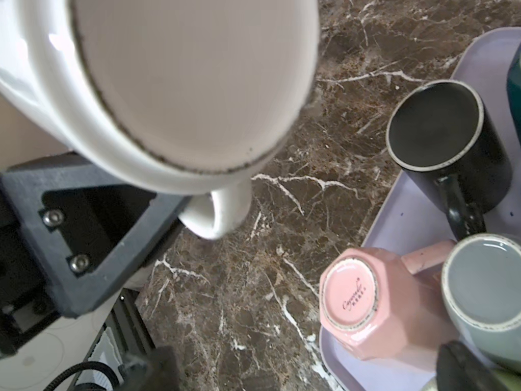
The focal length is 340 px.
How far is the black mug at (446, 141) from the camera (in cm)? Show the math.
Actual size ≈ 11.9 cm
Edge pixels: (409, 95), (498, 204)
Size in pixels = √((498 − 409)² + (204 − 95)²) = 141 px
Distance from the camera = focal length × actual size ÷ size in pixels = 340 × 11.9 ÷ 141 = 28.7 cm
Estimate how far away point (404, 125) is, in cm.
29.0
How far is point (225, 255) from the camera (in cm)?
53.5
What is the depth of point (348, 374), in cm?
33.2
